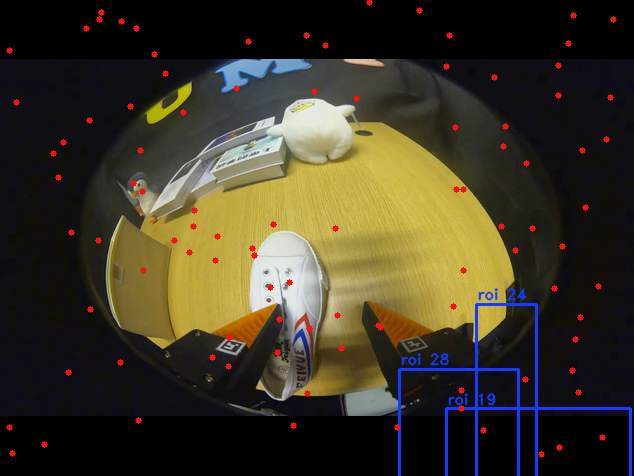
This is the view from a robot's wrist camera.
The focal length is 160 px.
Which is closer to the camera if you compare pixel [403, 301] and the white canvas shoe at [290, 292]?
white canvas shoe at [290, 292]
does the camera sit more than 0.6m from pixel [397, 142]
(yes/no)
no
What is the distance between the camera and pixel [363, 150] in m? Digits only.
0.322
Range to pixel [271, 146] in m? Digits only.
0.269
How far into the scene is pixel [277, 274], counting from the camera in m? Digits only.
0.161
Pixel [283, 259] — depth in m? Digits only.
0.169
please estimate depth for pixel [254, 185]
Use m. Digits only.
0.314
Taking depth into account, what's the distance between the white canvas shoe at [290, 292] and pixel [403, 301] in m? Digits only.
0.140
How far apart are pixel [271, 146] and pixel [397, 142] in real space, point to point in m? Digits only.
0.345
